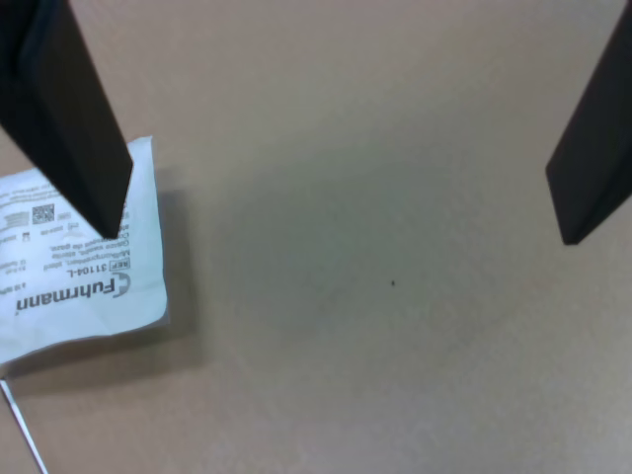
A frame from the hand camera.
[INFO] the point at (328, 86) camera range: 31.0 cm
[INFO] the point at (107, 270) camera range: 22.2 cm
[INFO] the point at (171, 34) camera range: 33.8 cm
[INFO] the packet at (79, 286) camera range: 22.0 cm
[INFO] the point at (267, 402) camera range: 22.2 cm
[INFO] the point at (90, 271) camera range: 22.2 cm
